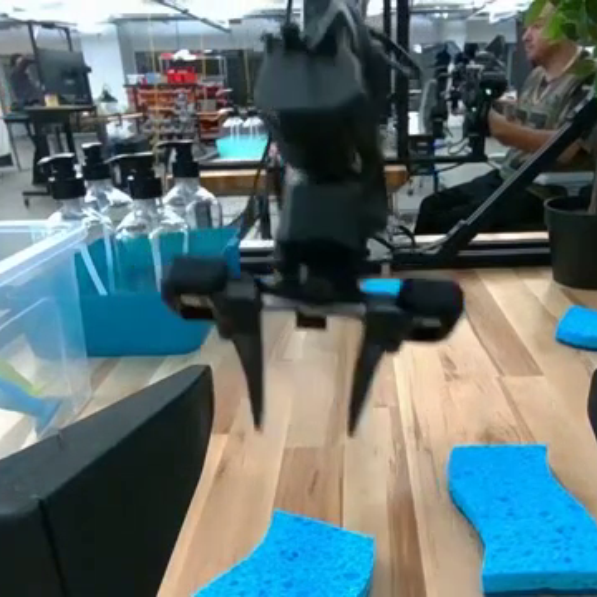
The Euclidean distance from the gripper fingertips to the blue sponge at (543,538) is 226 mm.
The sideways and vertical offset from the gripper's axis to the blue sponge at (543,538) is 86 mm to the right and 162 mm down.
